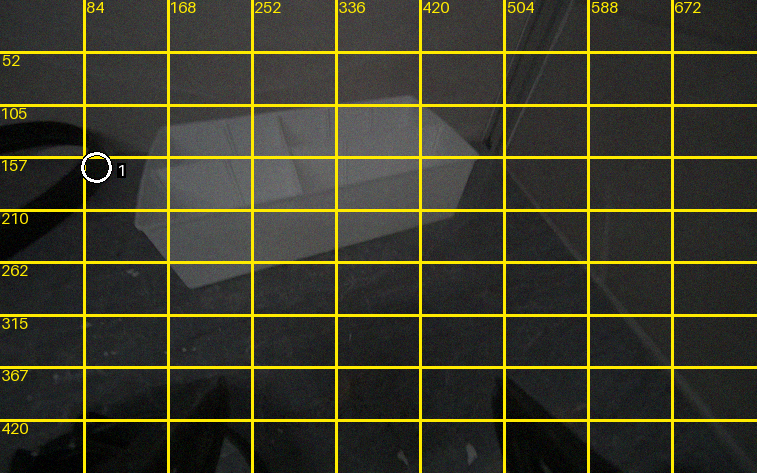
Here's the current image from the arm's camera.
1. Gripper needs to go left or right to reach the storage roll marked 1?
Left
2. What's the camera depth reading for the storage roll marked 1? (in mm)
Approximately 329 millimeters
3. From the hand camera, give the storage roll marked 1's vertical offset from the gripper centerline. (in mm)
Up by 13 millimeters
